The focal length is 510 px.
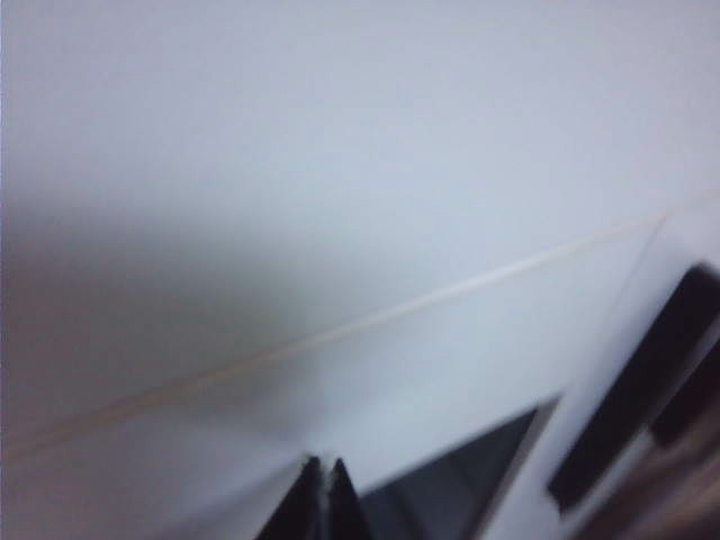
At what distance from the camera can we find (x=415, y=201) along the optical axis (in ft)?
0.281

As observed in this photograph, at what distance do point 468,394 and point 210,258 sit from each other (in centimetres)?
8.7

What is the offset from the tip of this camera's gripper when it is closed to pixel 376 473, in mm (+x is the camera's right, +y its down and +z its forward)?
(11, 15, 39)

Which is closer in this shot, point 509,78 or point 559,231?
point 509,78

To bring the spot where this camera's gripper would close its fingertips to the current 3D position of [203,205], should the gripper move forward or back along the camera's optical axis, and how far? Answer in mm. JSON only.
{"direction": "back", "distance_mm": 27}

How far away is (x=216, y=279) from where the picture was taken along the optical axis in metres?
0.075

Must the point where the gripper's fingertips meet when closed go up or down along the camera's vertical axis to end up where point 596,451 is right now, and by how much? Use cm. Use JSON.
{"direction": "down", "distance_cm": 4.0}

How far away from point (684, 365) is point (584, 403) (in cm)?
3.7

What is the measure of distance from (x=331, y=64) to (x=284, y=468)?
0.275 feet

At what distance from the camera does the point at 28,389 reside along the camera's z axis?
0.070m

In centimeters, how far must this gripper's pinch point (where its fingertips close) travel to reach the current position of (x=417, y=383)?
3.4

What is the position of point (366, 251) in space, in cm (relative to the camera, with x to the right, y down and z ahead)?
(-0.1, -0.3, 8.6)

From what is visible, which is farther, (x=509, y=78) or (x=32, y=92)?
(x=509, y=78)

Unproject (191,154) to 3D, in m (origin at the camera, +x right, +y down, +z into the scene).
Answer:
(-0.022, -0.014, 0.063)

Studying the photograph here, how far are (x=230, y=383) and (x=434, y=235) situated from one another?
0.044 metres

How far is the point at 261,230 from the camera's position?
7.4 centimetres

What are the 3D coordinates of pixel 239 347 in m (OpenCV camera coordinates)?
(-0.022, 0.013, 0.085)

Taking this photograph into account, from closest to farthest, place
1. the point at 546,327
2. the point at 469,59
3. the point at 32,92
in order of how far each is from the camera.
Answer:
1. the point at 32,92
2. the point at 469,59
3. the point at 546,327

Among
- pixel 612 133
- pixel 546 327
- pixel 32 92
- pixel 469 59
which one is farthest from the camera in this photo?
pixel 546 327

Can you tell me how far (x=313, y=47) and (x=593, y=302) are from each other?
0.110 meters

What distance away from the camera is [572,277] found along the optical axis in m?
0.126

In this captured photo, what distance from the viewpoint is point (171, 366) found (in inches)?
3.15

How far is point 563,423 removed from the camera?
0.194 m

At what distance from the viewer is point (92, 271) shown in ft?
0.216

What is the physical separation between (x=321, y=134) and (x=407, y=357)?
0.058 m

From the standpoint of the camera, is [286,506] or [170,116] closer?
[170,116]

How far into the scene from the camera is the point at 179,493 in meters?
0.098
